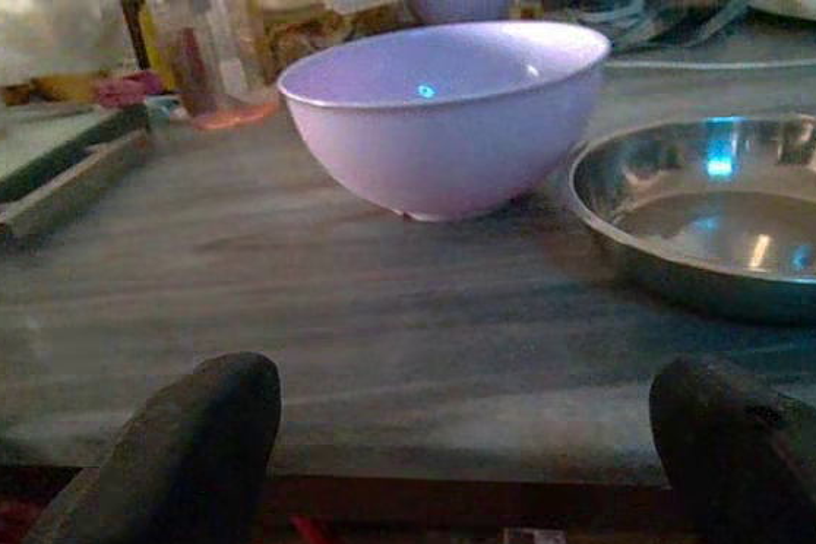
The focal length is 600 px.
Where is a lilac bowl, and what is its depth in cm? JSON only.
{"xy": [442, 110], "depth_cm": 19.9}
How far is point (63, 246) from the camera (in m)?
0.297
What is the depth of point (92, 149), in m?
0.383
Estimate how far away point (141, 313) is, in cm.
23.5
